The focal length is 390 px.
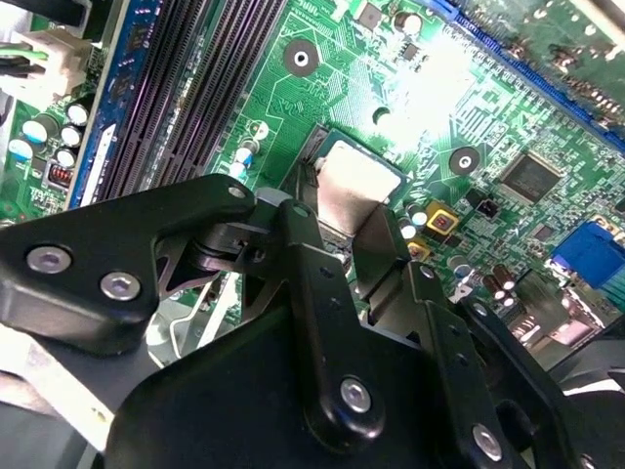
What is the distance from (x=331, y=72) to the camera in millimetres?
134

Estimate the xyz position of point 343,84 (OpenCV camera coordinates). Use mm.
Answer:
(11, -52, 137)

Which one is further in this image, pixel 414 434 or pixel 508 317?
pixel 508 317

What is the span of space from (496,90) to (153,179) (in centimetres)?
13.2

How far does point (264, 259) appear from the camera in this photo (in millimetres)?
115

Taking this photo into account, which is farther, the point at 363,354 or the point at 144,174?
the point at 144,174

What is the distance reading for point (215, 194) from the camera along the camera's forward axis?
0.10 meters

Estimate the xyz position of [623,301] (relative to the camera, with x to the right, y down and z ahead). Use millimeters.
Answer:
(127, 28, 155)

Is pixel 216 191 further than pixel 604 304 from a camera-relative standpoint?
No

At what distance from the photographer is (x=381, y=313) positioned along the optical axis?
0.406 ft

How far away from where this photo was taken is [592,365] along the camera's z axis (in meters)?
0.14

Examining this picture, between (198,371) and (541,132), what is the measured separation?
150 mm

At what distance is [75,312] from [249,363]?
0.098 feet

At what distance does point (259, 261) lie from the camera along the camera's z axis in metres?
0.12

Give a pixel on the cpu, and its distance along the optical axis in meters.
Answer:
[360, 178], 0.148 meters

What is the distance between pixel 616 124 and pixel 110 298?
5.72 inches

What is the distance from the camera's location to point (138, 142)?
140 millimetres

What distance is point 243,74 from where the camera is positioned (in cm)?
13.2
